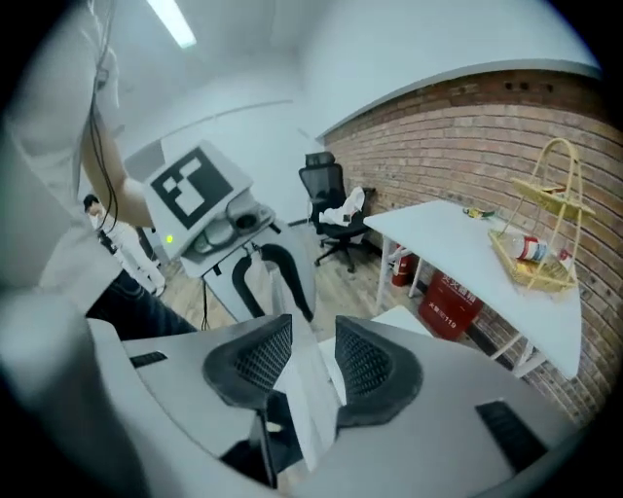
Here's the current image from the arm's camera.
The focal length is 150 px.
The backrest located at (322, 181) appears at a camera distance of 145.3 centimeters.
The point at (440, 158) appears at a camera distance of 61.8 centimeters.
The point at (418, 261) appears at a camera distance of 101.9 centimeters.
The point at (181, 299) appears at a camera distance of 135.1 centimeters.
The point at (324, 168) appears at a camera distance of 143.8 centimeters.
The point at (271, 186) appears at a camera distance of 223.1 centimeters.
